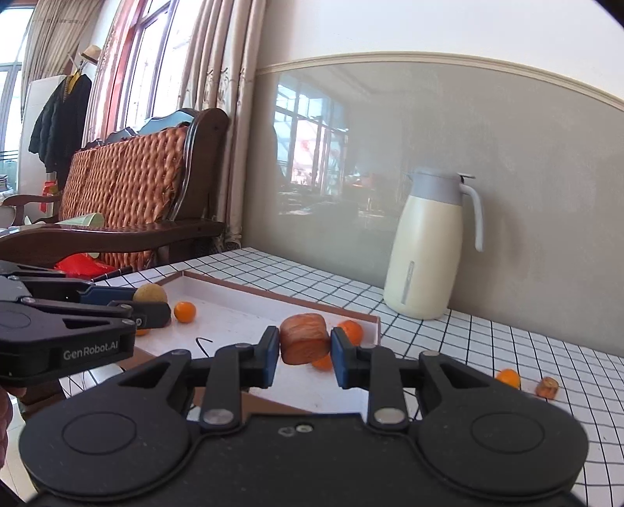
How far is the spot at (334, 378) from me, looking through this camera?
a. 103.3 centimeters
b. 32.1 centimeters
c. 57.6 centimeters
b. 32.1 centimeters
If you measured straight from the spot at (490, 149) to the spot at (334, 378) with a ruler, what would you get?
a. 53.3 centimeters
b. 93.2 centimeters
a. 53.3 centimeters
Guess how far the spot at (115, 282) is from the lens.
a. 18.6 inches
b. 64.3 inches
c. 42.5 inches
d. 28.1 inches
a. 18.6 inches
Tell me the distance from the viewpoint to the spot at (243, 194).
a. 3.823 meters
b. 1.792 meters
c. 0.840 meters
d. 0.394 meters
c. 0.840 meters
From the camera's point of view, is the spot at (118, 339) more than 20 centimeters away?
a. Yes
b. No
b. No
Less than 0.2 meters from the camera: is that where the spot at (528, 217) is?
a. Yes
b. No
b. No
